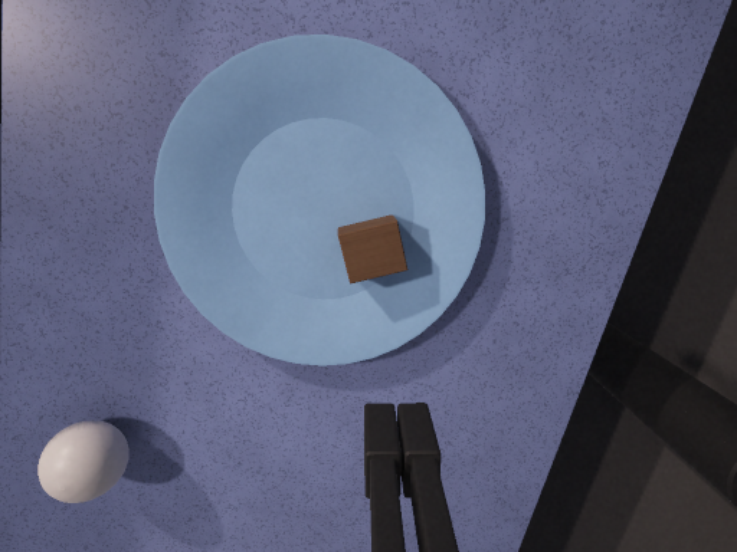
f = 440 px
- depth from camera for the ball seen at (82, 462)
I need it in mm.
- 358 millimetres
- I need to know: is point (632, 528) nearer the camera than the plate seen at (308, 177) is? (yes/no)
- No
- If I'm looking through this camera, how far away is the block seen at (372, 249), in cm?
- 34.1 centimetres
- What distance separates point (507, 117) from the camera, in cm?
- 36.0 centimetres
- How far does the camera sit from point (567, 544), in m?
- 0.751 metres
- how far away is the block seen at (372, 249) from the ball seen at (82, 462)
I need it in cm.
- 29.2 centimetres
